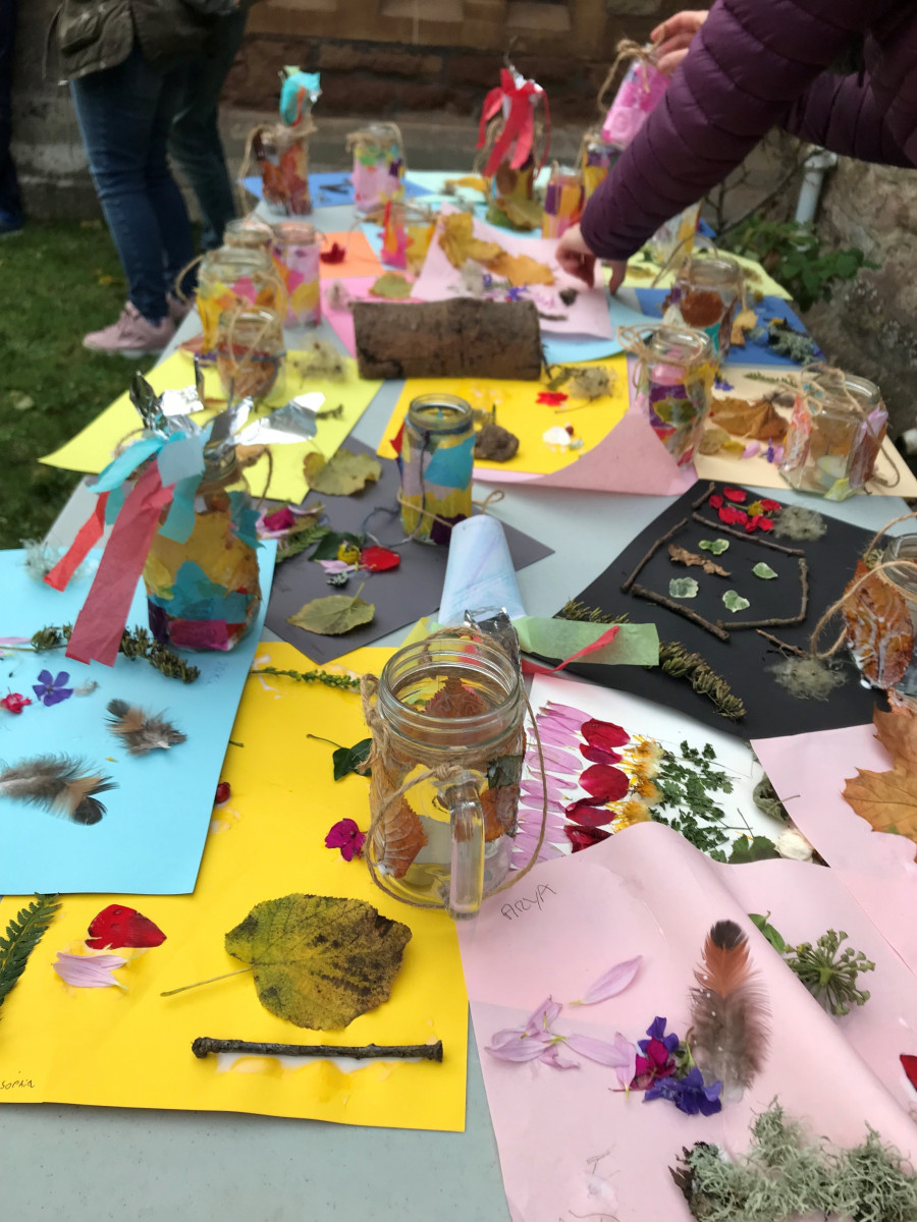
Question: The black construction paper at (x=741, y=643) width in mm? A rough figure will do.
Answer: 198 mm.

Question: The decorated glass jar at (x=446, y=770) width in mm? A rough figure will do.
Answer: 77 mm.

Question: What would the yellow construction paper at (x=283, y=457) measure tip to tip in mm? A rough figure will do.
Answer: 266 mm.

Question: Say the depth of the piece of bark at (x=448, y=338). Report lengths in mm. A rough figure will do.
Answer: 1100 mm.

